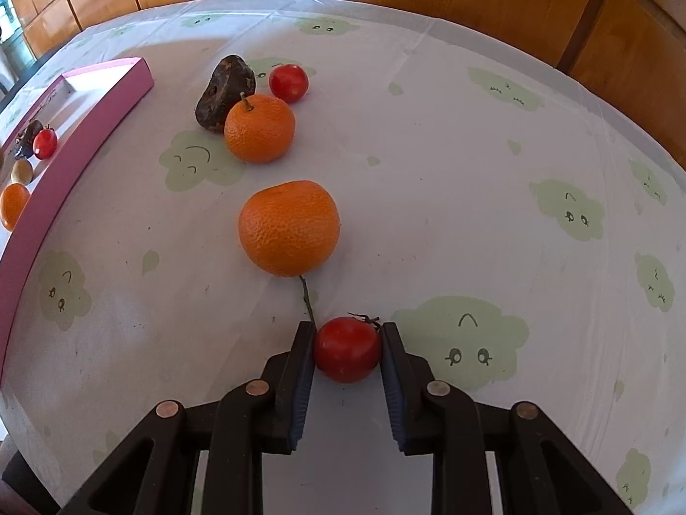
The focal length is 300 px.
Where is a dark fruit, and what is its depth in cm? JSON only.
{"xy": [224, 94], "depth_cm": 14.5}
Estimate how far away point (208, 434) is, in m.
0.062
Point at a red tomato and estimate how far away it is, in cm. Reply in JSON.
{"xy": [348, 350], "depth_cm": 10.3}
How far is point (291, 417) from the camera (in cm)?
7.0
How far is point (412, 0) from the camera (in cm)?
26.2
